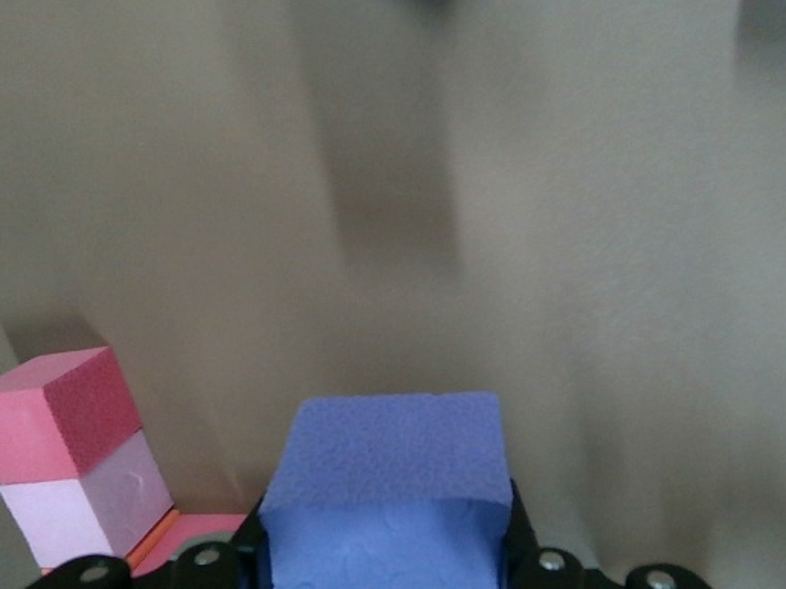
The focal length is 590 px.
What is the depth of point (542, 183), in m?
0.30
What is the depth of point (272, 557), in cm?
12.8
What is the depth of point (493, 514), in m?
0.12
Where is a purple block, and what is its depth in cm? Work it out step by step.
Location: (388, 502)
Edges: (268, 529), (506, 525)
Size in the image = √((506 − 268)² + (529 − 525)²) = 238 px
Actual size ≈ 5.1 cm
Depth = focal length × actual size ÷ size in the image = 590 × 5.1 ÷ 238 = 12.6 cm
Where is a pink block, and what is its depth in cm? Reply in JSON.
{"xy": [52, 417], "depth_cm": 32.8}
